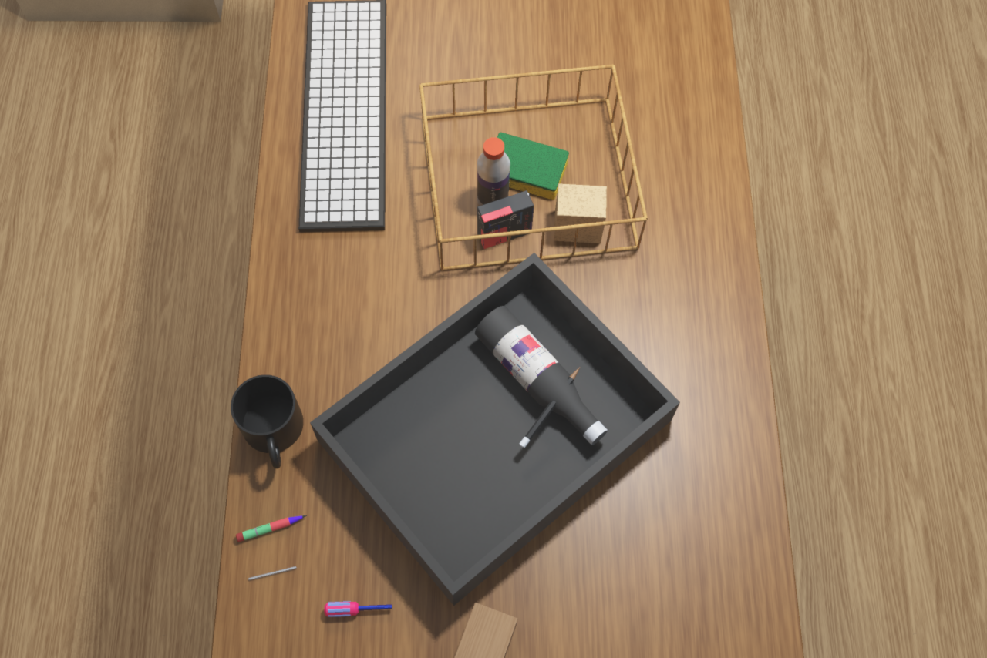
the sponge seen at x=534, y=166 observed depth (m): 1.71
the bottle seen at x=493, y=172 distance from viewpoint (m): 1.62
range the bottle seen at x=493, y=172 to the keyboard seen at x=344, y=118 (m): 0.30
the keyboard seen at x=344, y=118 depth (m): 1.77
